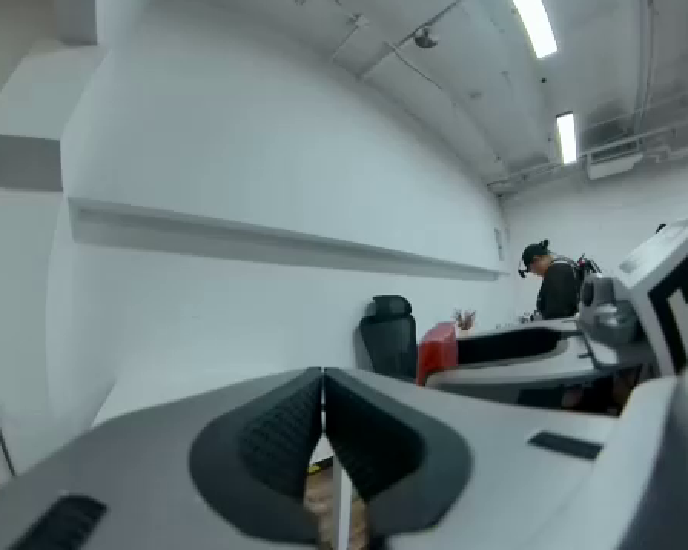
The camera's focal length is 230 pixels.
[request] Would you say the point at (450, 215) is behind the point at (252, 297), depth-wise, from the camera's view?
[reply] yes
[request] Would you say the point at (519, 166) is behind the point at (260, 323), depth-wise, from the camera's view?
[reply] yes
[request] Would you say the point at (281, 154) is behind the point at (297, 246), depth-wise, from the camera's view?
[reply] no
[request] Camera-to-point at (194, 59) range?
[reply] The point at (194, 59) sits about 0.805 metres away.
